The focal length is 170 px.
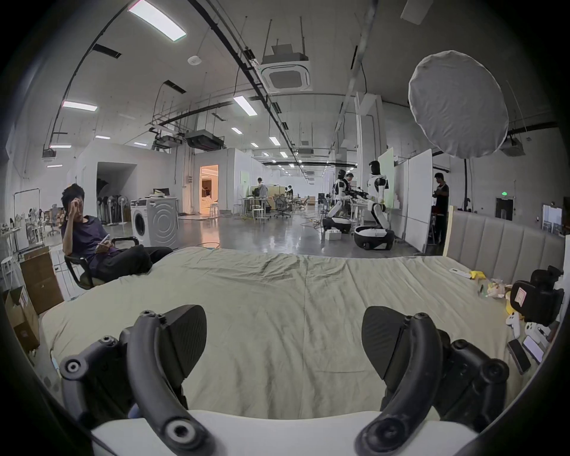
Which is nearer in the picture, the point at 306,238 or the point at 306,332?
the point at 306,332

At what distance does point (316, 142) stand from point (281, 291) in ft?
26.152

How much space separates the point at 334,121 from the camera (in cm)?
611.3

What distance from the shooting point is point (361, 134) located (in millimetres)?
4949

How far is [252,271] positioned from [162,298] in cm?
41.9

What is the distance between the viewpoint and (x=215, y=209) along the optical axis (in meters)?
6.291

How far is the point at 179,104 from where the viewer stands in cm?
441.8

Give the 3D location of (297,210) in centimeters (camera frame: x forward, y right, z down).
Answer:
(685.7, 51.9, -77.1)

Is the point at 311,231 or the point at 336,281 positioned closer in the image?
the point at 336,281

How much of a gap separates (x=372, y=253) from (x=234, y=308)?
99.02 inches

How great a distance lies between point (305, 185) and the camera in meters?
7.144

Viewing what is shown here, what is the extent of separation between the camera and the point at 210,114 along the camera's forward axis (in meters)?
5.538

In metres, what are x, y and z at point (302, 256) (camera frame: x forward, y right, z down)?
(0.978, 0.101, 0.163)

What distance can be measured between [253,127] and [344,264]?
7.628 metres

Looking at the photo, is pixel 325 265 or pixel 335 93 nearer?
pixel 325 265

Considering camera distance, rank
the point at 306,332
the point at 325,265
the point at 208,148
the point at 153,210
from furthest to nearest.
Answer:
the point at 208,148 → the point at 153,210 → the point at 325,265 → the point at 306,332

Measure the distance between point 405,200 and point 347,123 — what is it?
182.38 inches

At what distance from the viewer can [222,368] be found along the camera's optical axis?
0.263 meters

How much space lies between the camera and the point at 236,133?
672.5 cm

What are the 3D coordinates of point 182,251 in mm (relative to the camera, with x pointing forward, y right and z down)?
(1003, -697, 154)

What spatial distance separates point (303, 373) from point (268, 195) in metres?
6.439

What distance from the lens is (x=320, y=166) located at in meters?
6.930

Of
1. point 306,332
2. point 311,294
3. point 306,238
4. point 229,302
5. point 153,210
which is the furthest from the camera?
point 306,238
